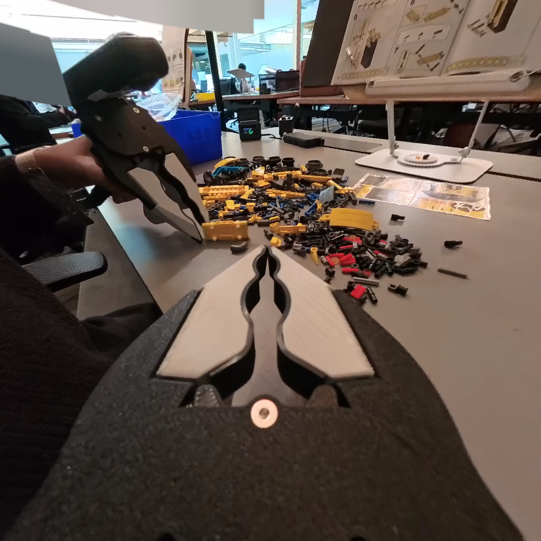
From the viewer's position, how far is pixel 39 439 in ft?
0.441

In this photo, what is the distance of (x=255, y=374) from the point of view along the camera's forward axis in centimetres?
15.6

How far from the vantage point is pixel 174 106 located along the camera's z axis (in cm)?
46.5

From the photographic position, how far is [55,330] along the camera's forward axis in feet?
0.621

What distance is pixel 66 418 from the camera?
0.153 metres

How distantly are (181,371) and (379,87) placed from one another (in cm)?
51.5

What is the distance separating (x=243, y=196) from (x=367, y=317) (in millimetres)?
344

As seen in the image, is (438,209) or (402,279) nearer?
(402,279)

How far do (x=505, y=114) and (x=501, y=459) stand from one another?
6.193 ft

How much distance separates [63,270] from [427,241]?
546mm

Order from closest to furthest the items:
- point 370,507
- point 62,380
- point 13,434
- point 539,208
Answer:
point 370,507 → point 13,434 → point 62,380 → point 539,208

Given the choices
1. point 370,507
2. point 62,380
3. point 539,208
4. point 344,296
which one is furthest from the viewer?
point 539,208

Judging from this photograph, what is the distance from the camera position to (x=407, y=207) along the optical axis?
0.333 metres

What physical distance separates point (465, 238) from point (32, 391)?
1.356 feet

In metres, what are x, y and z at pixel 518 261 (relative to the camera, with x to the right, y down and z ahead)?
(0.250, -0.009, 0.228)

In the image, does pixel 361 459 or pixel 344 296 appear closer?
pixel 361 459

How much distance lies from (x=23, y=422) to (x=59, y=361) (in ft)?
0.157

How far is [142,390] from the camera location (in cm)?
6.1

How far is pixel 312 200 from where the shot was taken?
359 millimetres

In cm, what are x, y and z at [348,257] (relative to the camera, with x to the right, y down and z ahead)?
(8.1, -1.4, 23.7)

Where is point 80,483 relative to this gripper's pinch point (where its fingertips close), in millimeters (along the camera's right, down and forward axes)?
(-37, 55, -109)

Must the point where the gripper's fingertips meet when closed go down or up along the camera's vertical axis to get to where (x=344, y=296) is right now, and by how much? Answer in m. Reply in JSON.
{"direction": "down", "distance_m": 0.025}

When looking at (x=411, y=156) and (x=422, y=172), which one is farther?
(x=411, y=156)

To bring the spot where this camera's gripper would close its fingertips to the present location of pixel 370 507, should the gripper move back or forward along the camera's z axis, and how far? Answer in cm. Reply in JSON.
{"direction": "back", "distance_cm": 11.3}

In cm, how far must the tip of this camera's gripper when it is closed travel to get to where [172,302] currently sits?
11.9

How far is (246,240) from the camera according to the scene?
0.955 ft

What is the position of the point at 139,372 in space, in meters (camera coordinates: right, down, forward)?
(-0.037, 0.029, 0.064)
